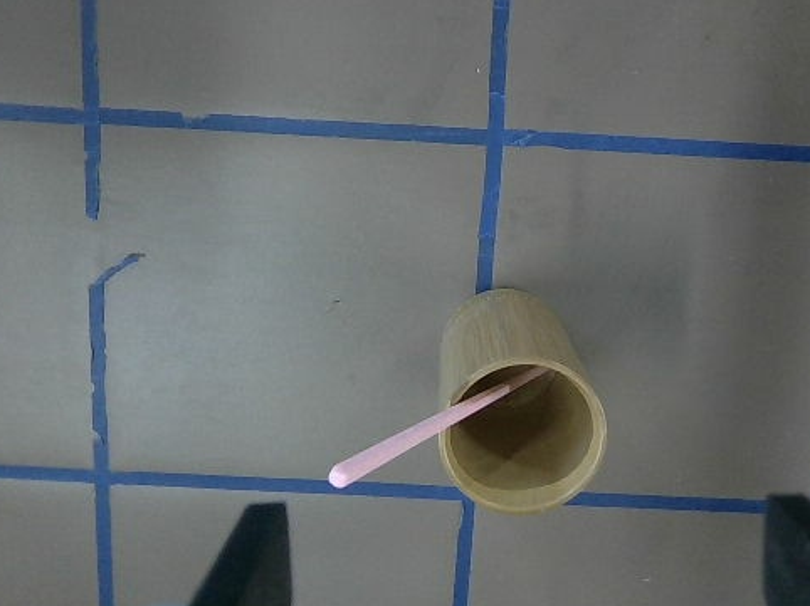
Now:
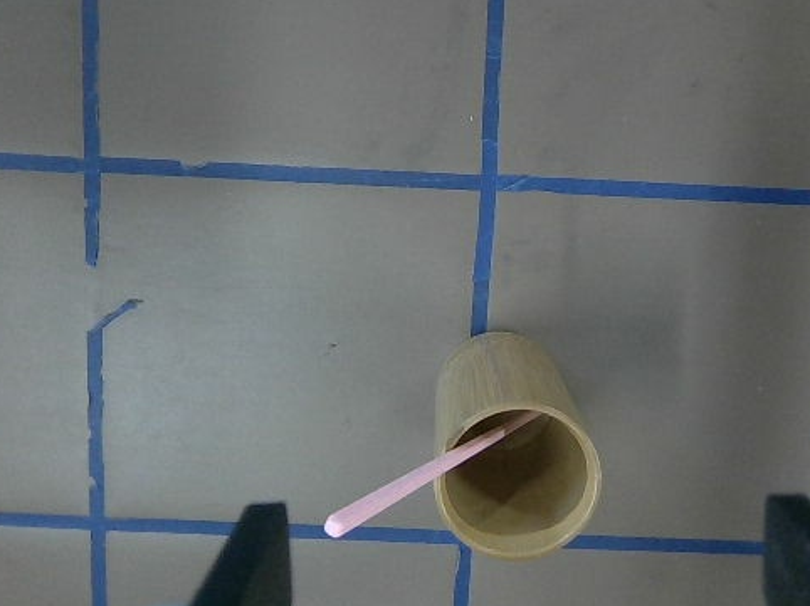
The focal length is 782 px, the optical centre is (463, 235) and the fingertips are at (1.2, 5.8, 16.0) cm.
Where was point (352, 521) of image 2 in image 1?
[355, 471]
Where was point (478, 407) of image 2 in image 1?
[483, 362]
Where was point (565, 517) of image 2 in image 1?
[569, 473]
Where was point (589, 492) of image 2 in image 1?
[593, 449]
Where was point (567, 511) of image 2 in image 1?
[571, 467]
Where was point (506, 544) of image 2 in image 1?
[510, 499]
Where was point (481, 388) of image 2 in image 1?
[486, 344]
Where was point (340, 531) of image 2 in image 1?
[343, 481]
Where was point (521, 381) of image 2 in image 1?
[527, 337]
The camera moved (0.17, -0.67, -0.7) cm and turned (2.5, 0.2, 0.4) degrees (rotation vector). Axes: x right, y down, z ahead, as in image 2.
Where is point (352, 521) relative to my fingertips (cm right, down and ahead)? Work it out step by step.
Match in image 1: (355, 471)
Lens distortion: small
Corrected for the turn = (355, 471) rotated by (-2.5, -0.2, -0.4) degrees = (352, 510)
Parallax in y = 510 - 521 = -11 px
Pixels from centre = 510 - 235 = 275 px
Depth = (focal length × move down - pixels from centre × move ahead) / parallax = (782 × (-0.67) - 275 × (-0.7)) / (-11) = (-523.94 - (-192.5)) / (-11) = -331.44 / (-11) = 30.1 cm
Right of the camera = (x - centre x) × depth / focal length = (352 - 463) × 30.1 / 782 = -4.3 cm
Down from the camera = (y - centre y) × depth / focal length = (521 - 235) × 30.1 / 782 = 11.0 cm
Offset = (right, down, depth) - fingertips = (-4.3, 11.0, 30.1) - (1.2, 5.8, 16.0) = (-5.5, 5.2, 14.1) cm
Between the fingers? no
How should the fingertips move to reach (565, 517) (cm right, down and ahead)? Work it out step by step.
Match in image 1: (569, 473)
Lens distortion: small
Corrected for the turn = (569, 473) rotated by (-2.5, -0.2, -0.4) degrees = (570, 510)
Parallax in y = 510 - 517 = -7 px, too small to triangulate
Depth ≈ 39.8 cm
Right of the camera = (x - centre x) × depth / focal length = (565 - 463) × 39.8 / 782 = 5.2 cm
Down from the camera = (y - centre y) × depth / focal length = (517 - 235) × 39.8 / 782 = 14.4 cm
Offset = (right, down, depth) - fingertips = (5.2, 14.4, 39.8) - (1.2, 5.8, 16.0) = (4.0, 8.6, 23.8) cm
Between the fingers? no
